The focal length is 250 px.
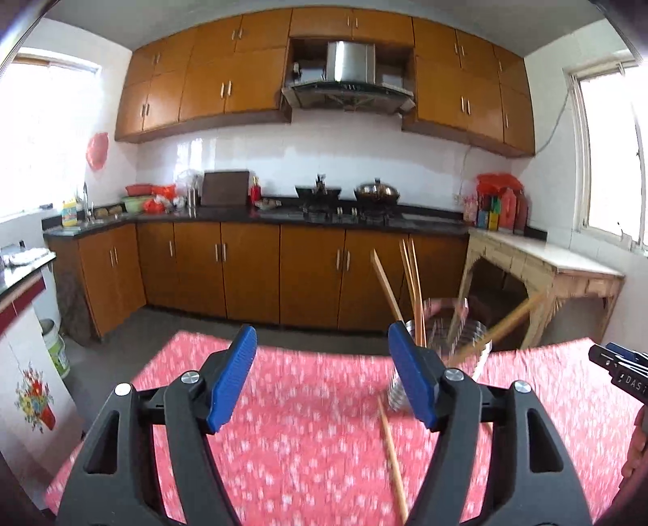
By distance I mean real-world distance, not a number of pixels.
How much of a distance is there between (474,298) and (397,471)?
121.5cm

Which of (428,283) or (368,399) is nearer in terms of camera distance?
(368,399)

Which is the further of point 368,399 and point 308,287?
point 308,287

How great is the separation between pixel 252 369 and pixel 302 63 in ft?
6.871

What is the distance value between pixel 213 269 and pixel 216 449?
1357 mm

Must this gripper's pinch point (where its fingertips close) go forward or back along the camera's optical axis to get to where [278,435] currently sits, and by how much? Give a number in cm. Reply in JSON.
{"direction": "forward", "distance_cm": 14.1}

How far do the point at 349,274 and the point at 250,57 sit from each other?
1619 millimetres

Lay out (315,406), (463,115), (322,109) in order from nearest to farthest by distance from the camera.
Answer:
1. (315,406)
2. (463,115)
3. (322,109)

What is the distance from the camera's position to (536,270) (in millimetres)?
691

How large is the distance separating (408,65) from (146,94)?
2.047m

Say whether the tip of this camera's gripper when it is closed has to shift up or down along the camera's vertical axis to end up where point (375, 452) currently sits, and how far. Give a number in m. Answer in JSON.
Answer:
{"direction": "down", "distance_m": 0.210}

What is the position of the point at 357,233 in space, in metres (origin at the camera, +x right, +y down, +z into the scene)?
(0.187, -0.164, 1.355)

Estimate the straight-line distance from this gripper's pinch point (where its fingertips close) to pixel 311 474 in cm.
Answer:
23.3

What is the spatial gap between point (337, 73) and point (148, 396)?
179.5cm

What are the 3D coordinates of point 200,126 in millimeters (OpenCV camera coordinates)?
(-966, -1072, 1582)

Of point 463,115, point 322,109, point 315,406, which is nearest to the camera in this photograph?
point 315,406

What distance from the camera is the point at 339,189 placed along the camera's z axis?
152.8cm

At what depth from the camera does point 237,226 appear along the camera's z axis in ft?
4.493

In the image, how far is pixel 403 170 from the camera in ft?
5.736

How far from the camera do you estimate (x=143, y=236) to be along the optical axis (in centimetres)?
141.6

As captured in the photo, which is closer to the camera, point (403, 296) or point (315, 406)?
point (315, 406)

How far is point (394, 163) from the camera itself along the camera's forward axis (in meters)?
1.738

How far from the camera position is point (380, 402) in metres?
0.338

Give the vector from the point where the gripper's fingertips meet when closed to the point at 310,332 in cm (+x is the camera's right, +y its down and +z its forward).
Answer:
(-8.7, 41.2, 144.1)

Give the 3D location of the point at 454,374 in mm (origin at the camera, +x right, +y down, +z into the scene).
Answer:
(46, 39, 73)

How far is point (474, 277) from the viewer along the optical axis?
1.315 meters

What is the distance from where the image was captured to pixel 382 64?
1.495m
